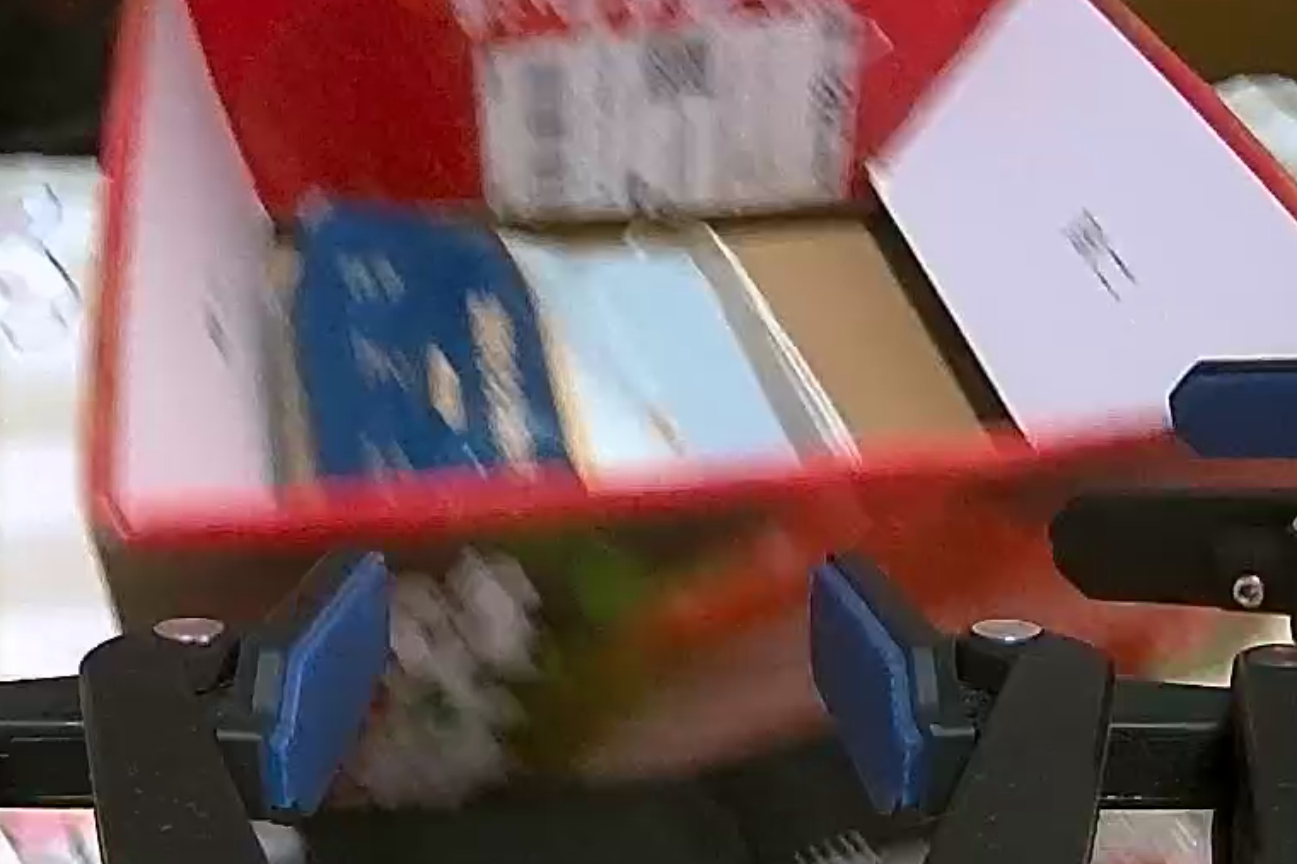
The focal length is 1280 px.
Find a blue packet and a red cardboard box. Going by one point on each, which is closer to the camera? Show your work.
Blue packet: at (422, 354), depth ≈ 34.2 cm
Red cardboard box: at (1065, 200), depth ≈ 39.5 cm
Comparison: 34.2 < 39.5
Closer to the camera: blue packet
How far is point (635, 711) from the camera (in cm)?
25.6
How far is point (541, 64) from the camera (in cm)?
41.3
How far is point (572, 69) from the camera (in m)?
0.417
